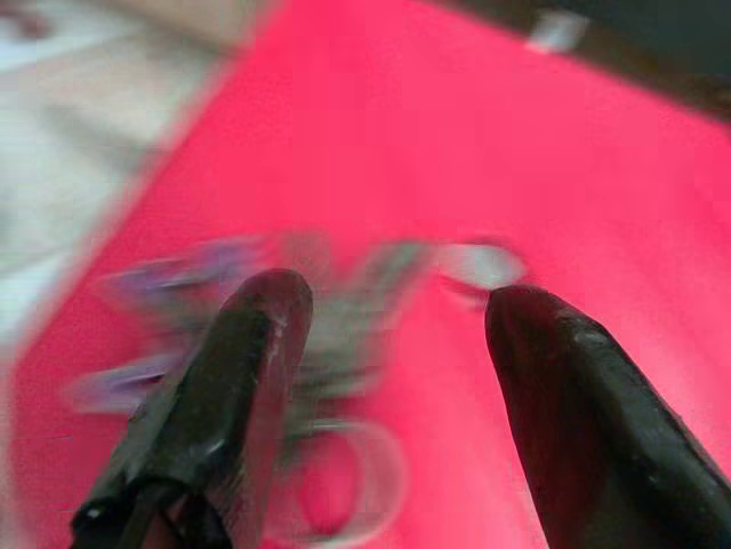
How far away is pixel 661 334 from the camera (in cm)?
16.9

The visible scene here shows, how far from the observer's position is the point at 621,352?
0.215 feet

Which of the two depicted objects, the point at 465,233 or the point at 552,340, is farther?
the point at 465,233

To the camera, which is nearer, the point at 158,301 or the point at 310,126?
the point at 158,301

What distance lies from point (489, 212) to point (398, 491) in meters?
0.10

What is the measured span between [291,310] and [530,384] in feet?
0.14

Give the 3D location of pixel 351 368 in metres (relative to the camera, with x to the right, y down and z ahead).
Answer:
(-0.004, 0.031, 0.140)

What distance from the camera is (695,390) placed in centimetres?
16.2

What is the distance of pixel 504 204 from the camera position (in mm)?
180

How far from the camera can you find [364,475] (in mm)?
128

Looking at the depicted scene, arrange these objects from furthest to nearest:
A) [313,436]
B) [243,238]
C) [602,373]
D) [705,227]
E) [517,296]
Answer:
[705,227]
[243,238]
[313,436]
[517,296]
[602,373]

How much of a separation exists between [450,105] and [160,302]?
139 millimetres

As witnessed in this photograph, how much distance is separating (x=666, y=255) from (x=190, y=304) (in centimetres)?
18.0

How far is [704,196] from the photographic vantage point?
200 millimetres

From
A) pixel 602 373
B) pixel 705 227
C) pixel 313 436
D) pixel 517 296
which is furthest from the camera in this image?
pixel 705 227

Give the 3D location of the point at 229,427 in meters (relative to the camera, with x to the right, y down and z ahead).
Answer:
(-0.016, 0.019, 0.055)

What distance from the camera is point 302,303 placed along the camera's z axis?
89 mm

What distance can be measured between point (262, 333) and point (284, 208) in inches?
4.01

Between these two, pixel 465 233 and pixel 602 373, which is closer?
pixel 602 373

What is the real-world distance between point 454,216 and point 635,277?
0.244 ft

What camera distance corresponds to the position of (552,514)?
0.233ft

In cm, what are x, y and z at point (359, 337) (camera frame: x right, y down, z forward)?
(-0.2, 2.2, 14.6)

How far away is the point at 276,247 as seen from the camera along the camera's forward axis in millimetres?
157
